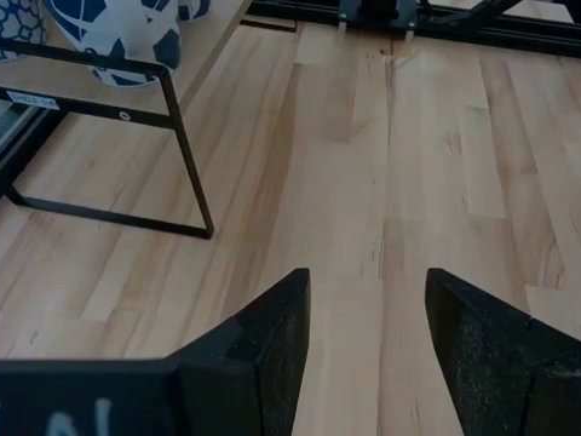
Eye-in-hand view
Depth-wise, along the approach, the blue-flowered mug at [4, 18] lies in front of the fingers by 19 cm.
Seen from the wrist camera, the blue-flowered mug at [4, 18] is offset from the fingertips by 24 cm to the left.
